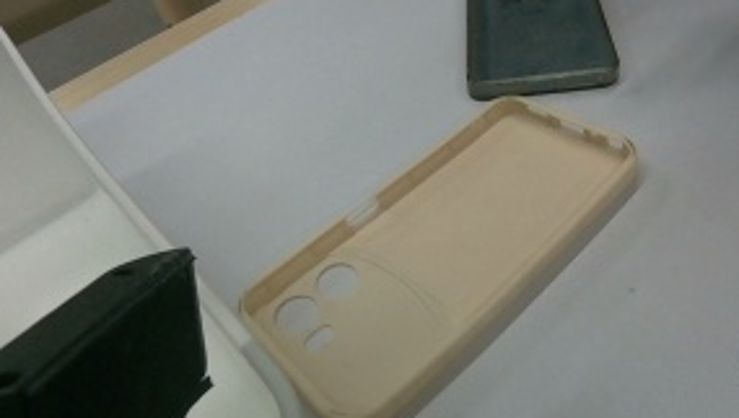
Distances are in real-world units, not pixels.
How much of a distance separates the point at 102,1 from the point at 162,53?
1.29 metres

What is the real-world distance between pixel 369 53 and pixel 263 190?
12.9 cm

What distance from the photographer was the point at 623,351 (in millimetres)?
180

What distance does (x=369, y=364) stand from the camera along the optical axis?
0.20 m

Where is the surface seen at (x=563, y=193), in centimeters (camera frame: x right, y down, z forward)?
(8.4, -0.7, 23.7)

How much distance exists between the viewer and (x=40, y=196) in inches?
11.78

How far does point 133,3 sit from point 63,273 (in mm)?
2472

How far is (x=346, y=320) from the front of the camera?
216 millimetres

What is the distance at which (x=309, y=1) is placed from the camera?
1.440 ft

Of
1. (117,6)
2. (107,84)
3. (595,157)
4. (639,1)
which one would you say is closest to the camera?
(595,157)

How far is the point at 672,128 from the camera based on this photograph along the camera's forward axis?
0.822 ft

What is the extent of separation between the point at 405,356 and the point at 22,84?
210 millimetres

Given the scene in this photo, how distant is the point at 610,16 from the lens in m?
0.33

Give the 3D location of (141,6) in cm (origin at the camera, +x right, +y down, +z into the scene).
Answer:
(-91.6, -82.0, 241.0)

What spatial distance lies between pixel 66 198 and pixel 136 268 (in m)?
0.25

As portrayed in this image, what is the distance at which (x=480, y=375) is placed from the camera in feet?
0.61

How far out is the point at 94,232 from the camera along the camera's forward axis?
29.0cm

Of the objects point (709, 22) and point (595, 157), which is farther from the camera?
point (709, 22)

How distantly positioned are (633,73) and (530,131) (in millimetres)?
71

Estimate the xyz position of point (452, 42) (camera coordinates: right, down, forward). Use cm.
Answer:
(5.3, -10.3, 35.1)

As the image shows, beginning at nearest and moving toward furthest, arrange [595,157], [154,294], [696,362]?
[154,294] < [696,362] < [595,157]

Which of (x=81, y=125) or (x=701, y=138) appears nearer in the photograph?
(x=701, y=138)

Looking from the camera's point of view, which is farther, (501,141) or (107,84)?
(107,84)
